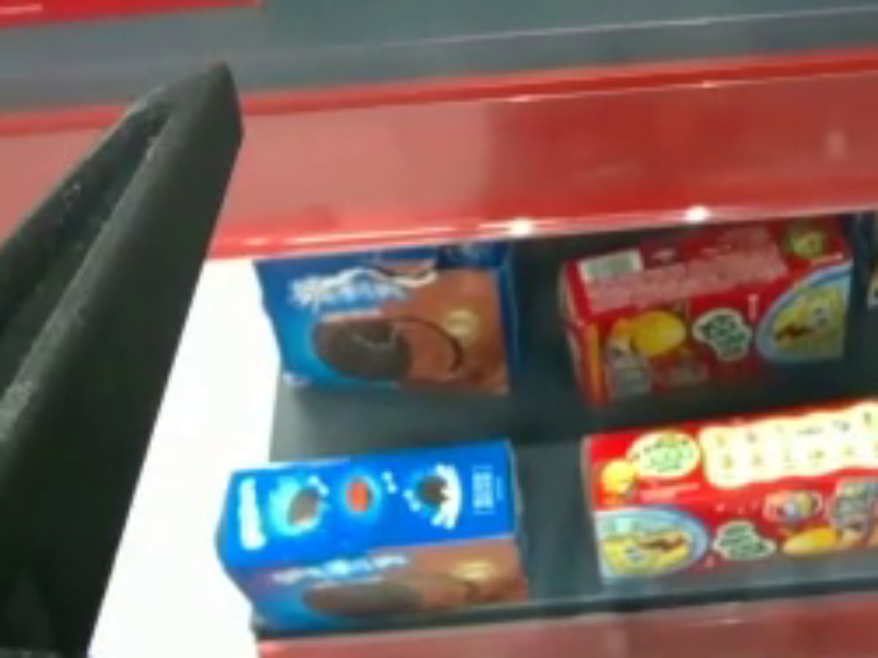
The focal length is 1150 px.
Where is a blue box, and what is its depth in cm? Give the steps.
Location: (362, 537)
Edges: (218, 556), (514, 524)
Apparent size = √((514 - 218)² + (556 - 524)²) = 298 px
Real size ≈ 12.3 cm
Distance = focal length × real size / apparent size = 1150 × 12.3 / 298 = 47.5 cm
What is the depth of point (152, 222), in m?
0.104
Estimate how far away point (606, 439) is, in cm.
49.2
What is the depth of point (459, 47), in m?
0.240
